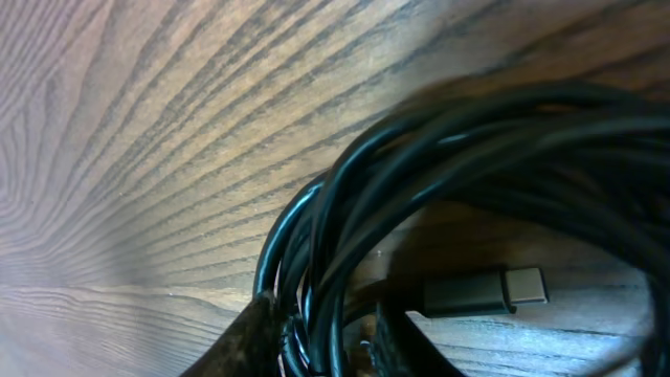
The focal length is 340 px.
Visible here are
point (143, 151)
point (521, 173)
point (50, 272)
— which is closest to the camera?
point (521, 173)

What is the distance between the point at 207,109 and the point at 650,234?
4.71 inches

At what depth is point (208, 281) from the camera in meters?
0.157

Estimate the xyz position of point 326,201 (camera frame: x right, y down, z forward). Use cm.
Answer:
(-0.1, 0.3, 8.0)

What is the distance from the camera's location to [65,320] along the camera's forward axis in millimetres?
319

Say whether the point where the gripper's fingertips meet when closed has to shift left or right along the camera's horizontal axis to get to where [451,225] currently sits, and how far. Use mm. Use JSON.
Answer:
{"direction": "right", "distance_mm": 30}

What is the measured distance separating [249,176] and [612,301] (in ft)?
0.341

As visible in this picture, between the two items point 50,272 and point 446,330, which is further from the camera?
point 50,272

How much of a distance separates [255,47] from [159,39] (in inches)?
1.73

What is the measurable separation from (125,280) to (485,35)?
23.0 cm

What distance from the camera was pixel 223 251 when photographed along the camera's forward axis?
0.467 feet

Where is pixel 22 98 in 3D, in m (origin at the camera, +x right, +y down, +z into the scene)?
(-0.177, -0.050, 0.193)

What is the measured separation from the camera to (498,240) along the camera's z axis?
0.080 meters

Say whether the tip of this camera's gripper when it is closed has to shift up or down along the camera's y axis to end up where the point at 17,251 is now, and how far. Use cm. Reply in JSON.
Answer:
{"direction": "down", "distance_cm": 2.7}

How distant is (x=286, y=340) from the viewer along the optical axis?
0.096 m

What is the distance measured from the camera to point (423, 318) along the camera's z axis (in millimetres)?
101

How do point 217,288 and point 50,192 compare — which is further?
point 50,192

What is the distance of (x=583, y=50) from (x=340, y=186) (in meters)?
0.053

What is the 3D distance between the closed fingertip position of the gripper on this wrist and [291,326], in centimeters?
1.3

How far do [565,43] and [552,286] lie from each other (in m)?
0.053

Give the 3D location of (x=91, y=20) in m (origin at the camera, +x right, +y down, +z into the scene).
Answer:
(-0.095, -0.066, 0.133)

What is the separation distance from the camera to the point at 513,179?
2.54 inches

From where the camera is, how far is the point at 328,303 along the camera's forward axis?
0.273 ft

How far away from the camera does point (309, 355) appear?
0.096 m

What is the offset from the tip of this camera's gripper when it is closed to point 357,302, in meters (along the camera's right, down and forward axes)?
(0.008, 0.002, 0.013)

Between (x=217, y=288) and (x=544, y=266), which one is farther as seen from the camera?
(x=217, y=288)

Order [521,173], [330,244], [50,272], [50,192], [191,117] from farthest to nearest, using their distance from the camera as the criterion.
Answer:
[50,272], [50,192], [191,117], [330,244], [521,173]
